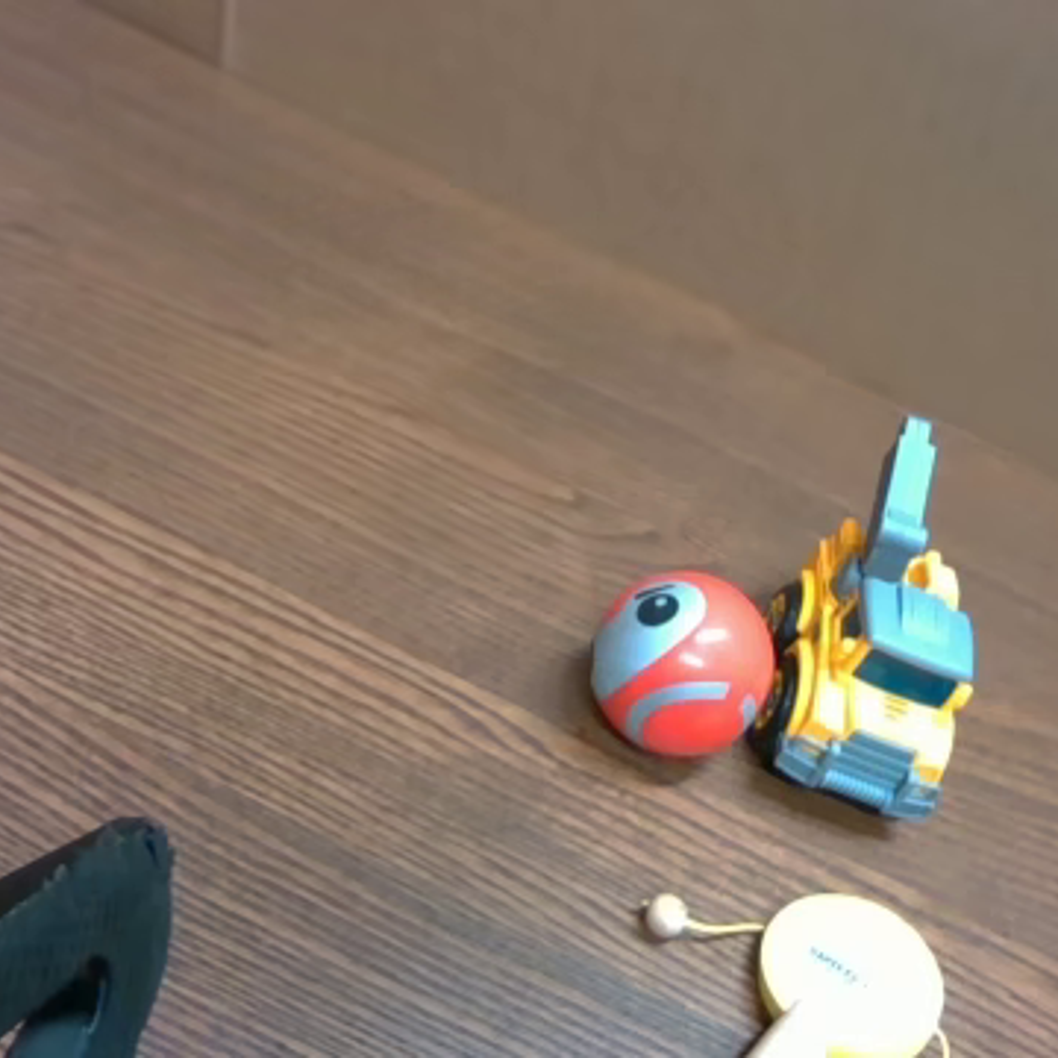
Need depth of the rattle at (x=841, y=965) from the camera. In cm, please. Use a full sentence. Along the camera's viewing axis, the rattle at (x=841, y=965) is 26.3 centimetres out.
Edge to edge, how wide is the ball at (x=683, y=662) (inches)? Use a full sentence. In reality, the ball at (x=683, y=662) is 2.2 inches wide.
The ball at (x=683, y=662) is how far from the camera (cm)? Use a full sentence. Relative to the camera, the ball at (x=683, y=662) sits at a depth of 28.1 centimetres.
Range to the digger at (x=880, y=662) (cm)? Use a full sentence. The camera is separated from the digger at (x=880, y=662) by 30.2 centimetres.
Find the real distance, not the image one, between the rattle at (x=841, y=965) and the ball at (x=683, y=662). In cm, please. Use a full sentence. A string stretched from the rattle at (x=841, y=965) to the ball at (x=683, y=662) would measure 9.4 centimetres.
